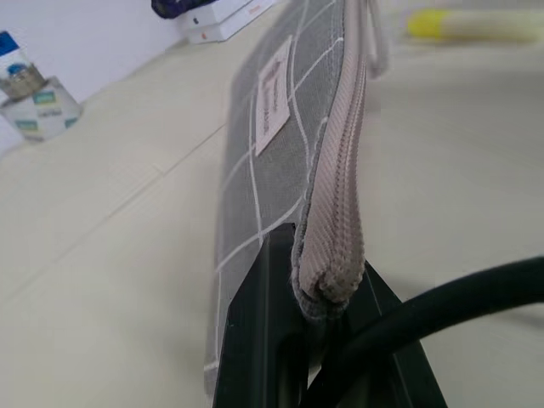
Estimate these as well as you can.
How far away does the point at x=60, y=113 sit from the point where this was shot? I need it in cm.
50.0 cm.
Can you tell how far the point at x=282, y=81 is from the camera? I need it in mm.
149 mm.
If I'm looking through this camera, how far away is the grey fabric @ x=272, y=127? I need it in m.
0.140 m.
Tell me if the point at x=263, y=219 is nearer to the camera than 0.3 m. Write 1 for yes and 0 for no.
1
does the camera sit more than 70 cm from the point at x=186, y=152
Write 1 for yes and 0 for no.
0
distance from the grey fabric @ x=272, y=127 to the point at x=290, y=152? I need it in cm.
2.3 cm.
